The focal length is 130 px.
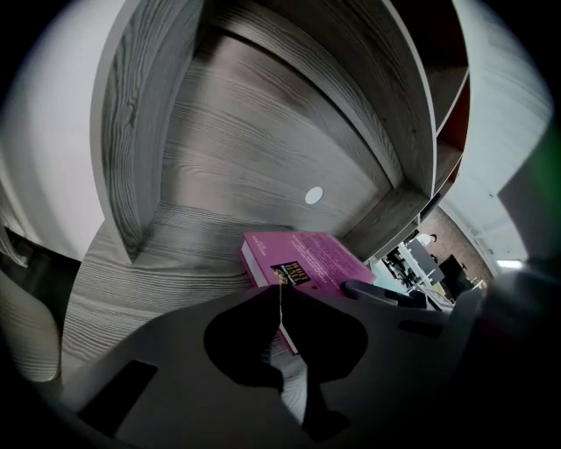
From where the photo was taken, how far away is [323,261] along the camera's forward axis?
0.208 meters

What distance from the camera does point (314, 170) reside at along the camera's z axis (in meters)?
0.257

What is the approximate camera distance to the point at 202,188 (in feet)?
0.690

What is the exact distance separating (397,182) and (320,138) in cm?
35.9

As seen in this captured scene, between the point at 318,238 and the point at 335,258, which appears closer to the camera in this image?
the point at 335,258

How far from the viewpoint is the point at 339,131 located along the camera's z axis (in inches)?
8.08

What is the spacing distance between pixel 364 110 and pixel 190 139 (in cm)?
28.9

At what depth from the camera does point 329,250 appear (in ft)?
0.795

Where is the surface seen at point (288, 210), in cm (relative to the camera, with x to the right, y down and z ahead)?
(2.2, -2.9, 31.8)

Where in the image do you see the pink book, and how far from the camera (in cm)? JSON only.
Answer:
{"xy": [306, 258], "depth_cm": 19.9}

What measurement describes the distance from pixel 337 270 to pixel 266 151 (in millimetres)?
230

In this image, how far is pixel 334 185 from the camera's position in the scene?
0.304 meters

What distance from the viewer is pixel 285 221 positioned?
34.0 cm

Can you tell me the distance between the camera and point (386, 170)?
0.299 metres

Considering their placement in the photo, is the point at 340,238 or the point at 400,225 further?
the point at 340,238

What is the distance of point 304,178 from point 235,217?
0.170 meters

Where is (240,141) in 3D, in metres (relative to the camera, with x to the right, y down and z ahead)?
(-0.059, -0.124, 0.179)

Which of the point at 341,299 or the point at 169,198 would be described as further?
the point at 169,198
